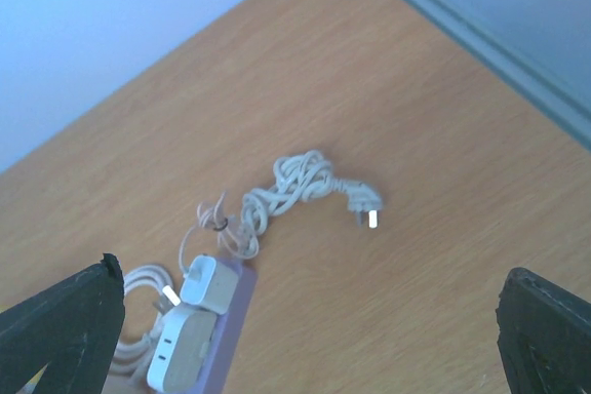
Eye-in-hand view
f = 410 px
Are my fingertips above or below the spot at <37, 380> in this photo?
above
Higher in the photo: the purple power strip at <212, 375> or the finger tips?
the finger tips
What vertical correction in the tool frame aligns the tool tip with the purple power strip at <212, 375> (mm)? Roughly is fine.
down: 270 millimetres
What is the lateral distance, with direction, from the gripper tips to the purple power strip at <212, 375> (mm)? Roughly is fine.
left: 87 millimetres
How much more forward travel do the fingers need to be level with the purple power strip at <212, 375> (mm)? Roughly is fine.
162 millimetres
